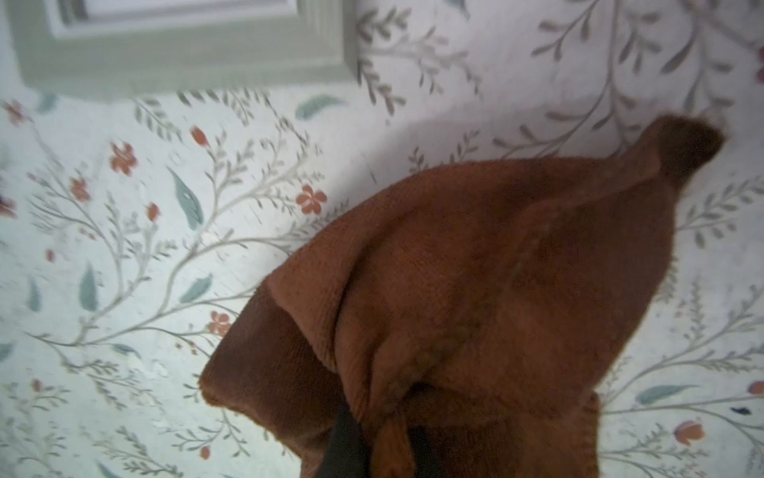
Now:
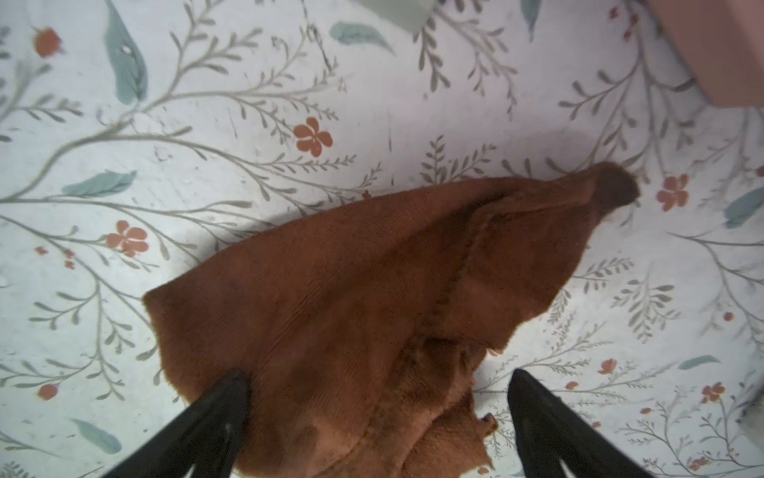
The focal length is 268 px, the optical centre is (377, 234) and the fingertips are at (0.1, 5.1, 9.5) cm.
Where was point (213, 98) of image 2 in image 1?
[239, 203]
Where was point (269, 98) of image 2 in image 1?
[272, 186]
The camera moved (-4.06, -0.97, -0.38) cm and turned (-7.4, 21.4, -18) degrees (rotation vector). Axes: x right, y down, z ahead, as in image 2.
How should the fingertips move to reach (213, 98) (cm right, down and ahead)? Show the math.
Same point in image 1: (239, 203)
Lens distortion: small
Corrected for the turn = (239, 203) rotated by (7.4, -21.4, 18) degrees = (96, 73)
Disparity in x = 96 - 213 = -117 px
Pixels from centre = 96 - 377 = -281 px
Depth = (focal length * move right - pixels from centre * move ahead) / disparity = (268 * (-4.06) - (-281) * (-0.38)) / (-117) = (-1088.08 - 106.78) / (-117) = -1194.86 / (-117) = 10.2 cm
Right of the camera ≈ -6.2 cm
Down from the camera ≈ -4.9 cm
Offset = (right, down, depth) - fingertips = (-6.2, -4.9, 10.2) - (0.1, 5.1, 9.5) = (-6.3, -10.0, 0.7) cm
Between the fingers? no
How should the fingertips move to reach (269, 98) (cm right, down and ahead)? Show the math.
Same point in image 1: (272, 186)
Lens distortion: small
Corrected for the turn = (272, 186) rotated by (7.4, -21.4, 18) degrees = (157, 73)
Disparity in x = 157 - 269 = -112 px
Pixels from centre = 157 - 377 = -220 px
Depth = (focal length * move right - pixels from centre * move ahead) / disparity = (268 * (-4.06) - (-220) * (-0.38)) / (-112) = (-1088.08 - 83.6) / (-112) = -1171.68 / (-112) = 10.5 cm
Right of the camera ≈ -4.2 cm
Down from the camera ≈ -4.9 cm
Offset = (right, down, depth) - fingertips = (-4.2, -4.9, 10.5) - (0.1, 5.1, 9.5) = (-4.3, -10.0, 1.0) cm
Between the fingers? no
